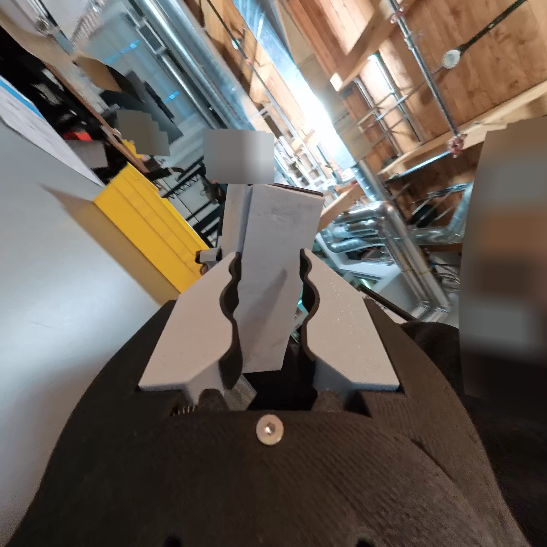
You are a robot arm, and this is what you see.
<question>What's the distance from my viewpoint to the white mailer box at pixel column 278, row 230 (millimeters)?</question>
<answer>Approx. 153 mm</answer>
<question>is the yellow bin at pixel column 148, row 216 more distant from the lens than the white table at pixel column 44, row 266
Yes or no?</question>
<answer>Yes</answer>
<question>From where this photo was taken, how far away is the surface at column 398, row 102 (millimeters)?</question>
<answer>Approx. 2490 mm</answer>
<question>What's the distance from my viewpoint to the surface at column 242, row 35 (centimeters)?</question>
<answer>Approx. 392.8 cm</answer>
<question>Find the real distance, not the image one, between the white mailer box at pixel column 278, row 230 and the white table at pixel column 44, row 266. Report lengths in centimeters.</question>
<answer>Approx. 22.4 cm</answer>
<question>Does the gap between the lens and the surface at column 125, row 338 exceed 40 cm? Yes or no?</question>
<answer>No</answer>
